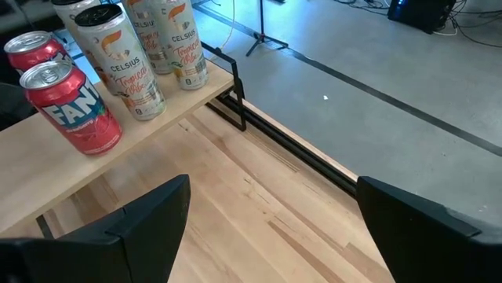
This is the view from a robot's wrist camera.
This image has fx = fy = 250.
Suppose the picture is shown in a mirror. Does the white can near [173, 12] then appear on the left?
No.
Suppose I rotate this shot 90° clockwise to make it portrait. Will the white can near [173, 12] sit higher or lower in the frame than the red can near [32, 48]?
Lower.
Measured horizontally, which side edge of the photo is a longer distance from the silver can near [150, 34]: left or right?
Right.
